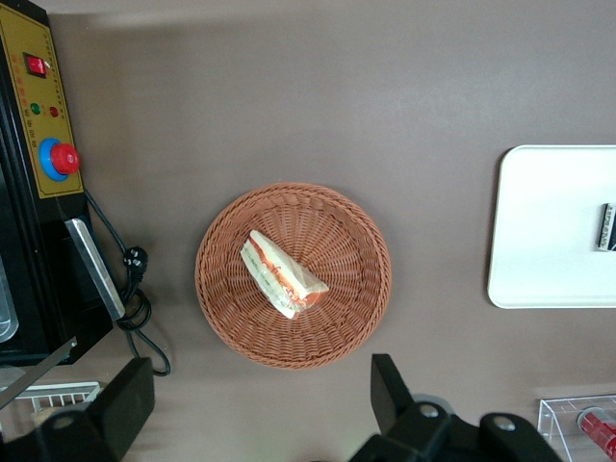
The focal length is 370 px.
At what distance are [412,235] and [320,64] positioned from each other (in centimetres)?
29.6

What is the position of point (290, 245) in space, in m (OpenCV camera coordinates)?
(-0.032, 0.016, 0.586)

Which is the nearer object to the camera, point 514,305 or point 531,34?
point 531,34

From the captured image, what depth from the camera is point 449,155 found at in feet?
1.884

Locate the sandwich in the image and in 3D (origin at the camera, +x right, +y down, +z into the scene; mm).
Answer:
(280, 274), at (-41, 53, 512)

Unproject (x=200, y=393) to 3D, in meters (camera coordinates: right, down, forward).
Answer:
(-0.195, 0.279, 0.659)

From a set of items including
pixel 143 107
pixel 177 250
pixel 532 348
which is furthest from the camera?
pixel 532 348

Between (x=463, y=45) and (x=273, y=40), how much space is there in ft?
0.905

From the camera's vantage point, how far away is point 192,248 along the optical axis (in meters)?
0.602

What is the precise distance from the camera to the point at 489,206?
1.941ft

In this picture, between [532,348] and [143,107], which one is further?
[532,348]

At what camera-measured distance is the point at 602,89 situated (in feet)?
1.818

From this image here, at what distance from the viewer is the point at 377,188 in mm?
584

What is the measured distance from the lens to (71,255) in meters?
0.518

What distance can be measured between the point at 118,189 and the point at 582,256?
0.755 metres

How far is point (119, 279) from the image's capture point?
610mm

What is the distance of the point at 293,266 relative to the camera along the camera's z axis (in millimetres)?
530

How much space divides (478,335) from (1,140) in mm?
736

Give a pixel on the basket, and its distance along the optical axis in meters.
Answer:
(346, 318), 0.603 meters
